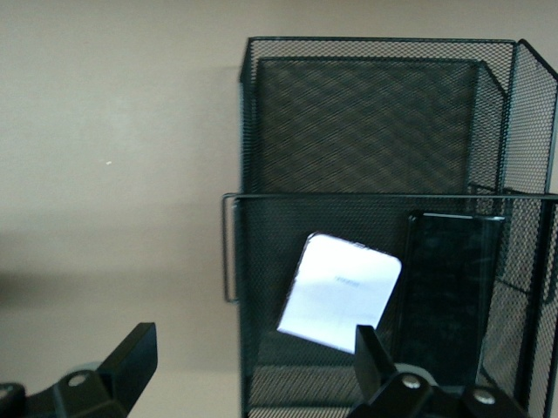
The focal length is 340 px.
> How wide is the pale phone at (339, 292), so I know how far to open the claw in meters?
About 0.076 meters.
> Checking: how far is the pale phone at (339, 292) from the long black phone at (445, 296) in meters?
About 0.084 meters.
